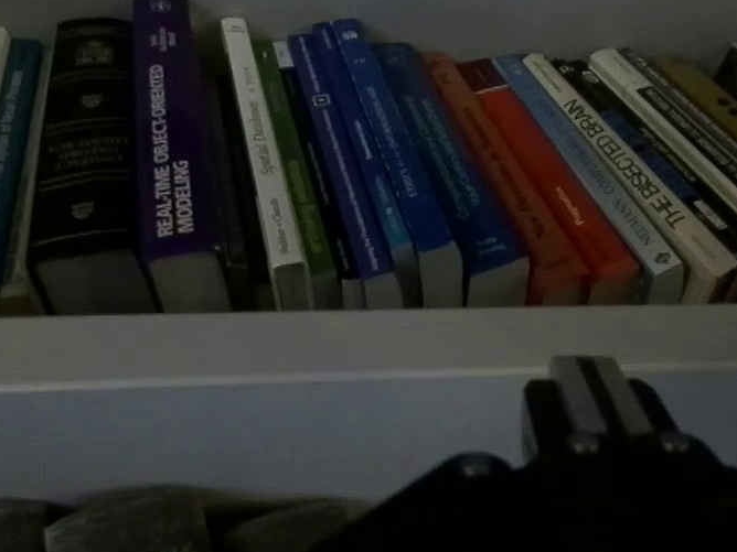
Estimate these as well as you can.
Q1. depth from camera for the spot at [264, 240]
Give it in cm. No need to be exact. Use a full sentence.
A1. The spot at [264, 240] appears at a camera distance of 42 cm.

Q2. depth from camera for the spot at [146, 87]
Give it in cm. No need to be exact. Use a full sentence.
A2. The spot at [146, 87] appears at a camera distance of 47 cm.

Q3. depth from camera for the spot at [549, 84]
Give it in cm. No need to be exact. Use a full sentence.
A3. The spot at [549, 84] appears at a camera distance of 55 cm.

Q4. depth from camera for the spot at [175, 26]
Give it in cm. No need to be exact. Use a full sentence.
A4. The spot at [175, 26] appears at a camera distance of 51 cm.

